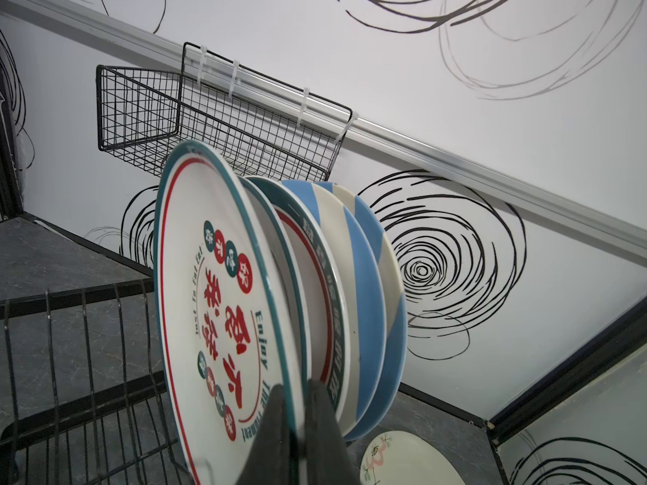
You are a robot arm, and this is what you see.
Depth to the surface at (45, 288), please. ~44.9 cm.
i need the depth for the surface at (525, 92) ~37.8 cm.
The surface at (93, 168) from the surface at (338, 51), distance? ~53.8 cm.
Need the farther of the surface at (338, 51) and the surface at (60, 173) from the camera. The surface at (60, 173).
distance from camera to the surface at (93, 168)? ~52.7 cm.
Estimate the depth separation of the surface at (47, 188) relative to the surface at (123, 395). ~23.7 cm.
